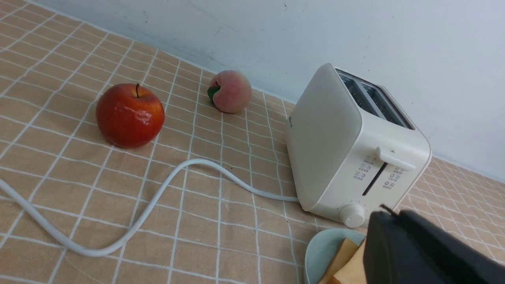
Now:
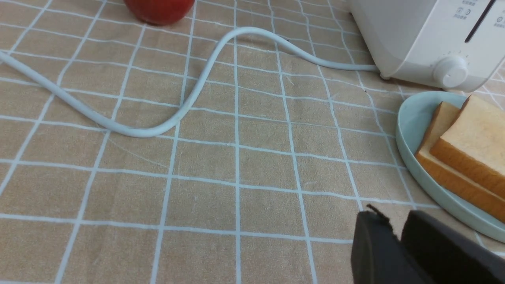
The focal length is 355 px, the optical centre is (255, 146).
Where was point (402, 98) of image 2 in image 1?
[316, 229]
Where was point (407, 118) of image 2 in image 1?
[315, 250]
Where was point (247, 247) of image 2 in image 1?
out of view
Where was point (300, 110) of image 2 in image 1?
[230, 236]
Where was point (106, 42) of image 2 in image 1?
[77, 161]
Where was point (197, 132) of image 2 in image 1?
[140, 254]
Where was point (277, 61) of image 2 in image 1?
[219, 187]
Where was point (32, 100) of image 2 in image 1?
[6, 215]
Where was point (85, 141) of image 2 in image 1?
[43, 258]
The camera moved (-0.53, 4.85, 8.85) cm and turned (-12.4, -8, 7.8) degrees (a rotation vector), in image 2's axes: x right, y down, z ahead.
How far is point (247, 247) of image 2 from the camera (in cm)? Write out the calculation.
In image 1: out of view, so can't triangulate
Depth ≈ 23.2 cm
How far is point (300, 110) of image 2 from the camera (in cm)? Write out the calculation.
In image 1: (230, 236)
Lens distortion: small
With the camera's turn undone = (230, 236) rotated by (12.4, 8, -7.8) degrees = (287, 157)
Shift in y = 157 - 110 = 47 px
Pixels from centre = 157 - 146 = 11 px
Depth = (focal length · move down - pixels from centre · move ahead) / shift = (355 · 4.85 - 11 · 8.85) / 47 = (1721.75 - 97.35) / 47 = 1624.4 / 47 = 34.6 cm
